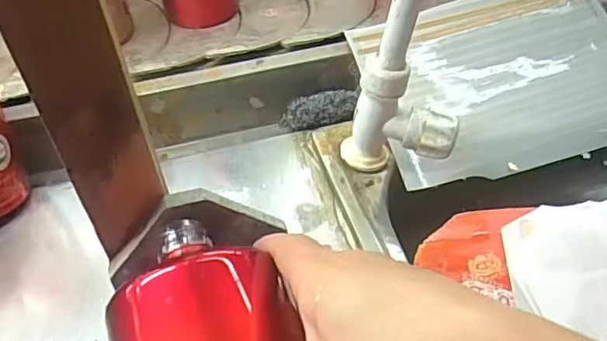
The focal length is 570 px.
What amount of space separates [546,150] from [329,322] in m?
0.360

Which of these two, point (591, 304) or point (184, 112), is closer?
point (591, 304)

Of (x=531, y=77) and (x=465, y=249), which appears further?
(x=531, y=77)

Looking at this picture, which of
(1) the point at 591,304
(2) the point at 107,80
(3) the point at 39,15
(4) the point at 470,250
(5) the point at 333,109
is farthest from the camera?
(5) the point at 333,109

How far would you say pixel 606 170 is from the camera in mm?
470

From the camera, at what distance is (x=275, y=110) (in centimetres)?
54.2

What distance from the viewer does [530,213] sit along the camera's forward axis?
41.1 cm

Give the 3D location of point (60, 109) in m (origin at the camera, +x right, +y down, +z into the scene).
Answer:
(-0.104, -0.026, 0.243)

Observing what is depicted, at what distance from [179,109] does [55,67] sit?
0.285m

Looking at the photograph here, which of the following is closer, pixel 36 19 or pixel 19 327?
pixel 36 19

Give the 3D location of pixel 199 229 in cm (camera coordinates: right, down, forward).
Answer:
(-5.3, 3.0, 29.1)

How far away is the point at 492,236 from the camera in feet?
1.309

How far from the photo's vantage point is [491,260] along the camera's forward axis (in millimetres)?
385

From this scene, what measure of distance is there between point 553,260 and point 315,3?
1.151ft

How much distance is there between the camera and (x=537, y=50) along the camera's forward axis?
51.8 cm

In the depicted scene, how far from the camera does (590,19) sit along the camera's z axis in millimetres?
519

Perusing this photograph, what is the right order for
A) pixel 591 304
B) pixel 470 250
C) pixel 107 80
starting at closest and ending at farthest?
pixel 107 80 → pixel 591 304 → pixel 470 250

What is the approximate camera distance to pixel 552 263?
37.8 centimetres

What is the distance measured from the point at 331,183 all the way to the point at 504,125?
0.169 meters

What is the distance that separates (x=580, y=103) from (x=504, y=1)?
117 millimetres

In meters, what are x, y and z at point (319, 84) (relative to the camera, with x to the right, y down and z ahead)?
(0.015, -0.081, 0.531)

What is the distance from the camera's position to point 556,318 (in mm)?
352

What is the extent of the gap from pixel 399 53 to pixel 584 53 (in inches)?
8.80
